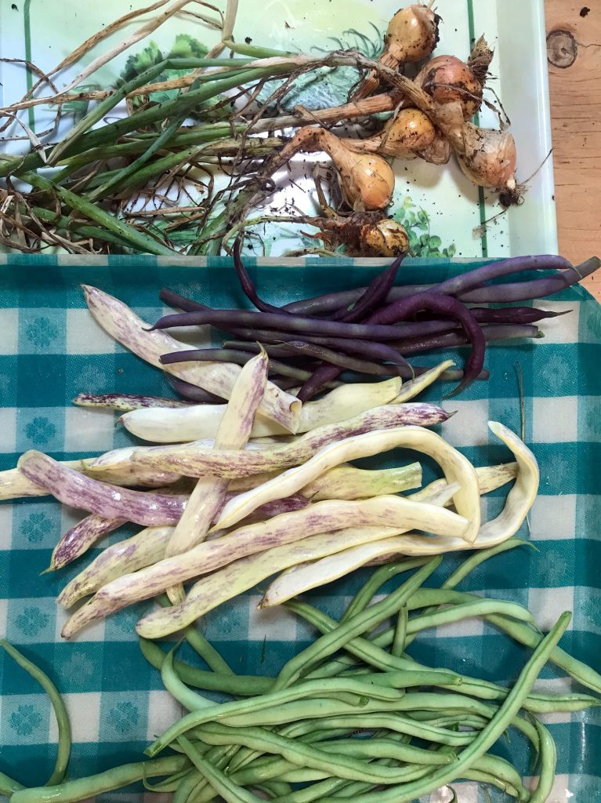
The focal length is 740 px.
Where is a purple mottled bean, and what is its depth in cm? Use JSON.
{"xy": [293, 450], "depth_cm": 33.6}
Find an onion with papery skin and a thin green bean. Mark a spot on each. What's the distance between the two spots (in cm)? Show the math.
Onion with papery skin: pixel (349, 168), depth: about 37.7 cm
Thin green bean: pixel (291, 695), depth: about 33.5 cm
Gap across the image: about 25.3 cm
Depth gap = 37.7 - 33.5 = 4.2 cm
Straight-line distance = sqrt(gap across the image^2 + depth gap^2) = sqrt(25.3^2 + 4.2^2) = 25.6 cm
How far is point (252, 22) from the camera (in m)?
0.399
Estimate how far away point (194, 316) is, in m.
0.342
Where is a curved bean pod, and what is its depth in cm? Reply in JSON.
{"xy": [367, 448], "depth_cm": 33.6}
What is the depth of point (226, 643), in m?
0.367
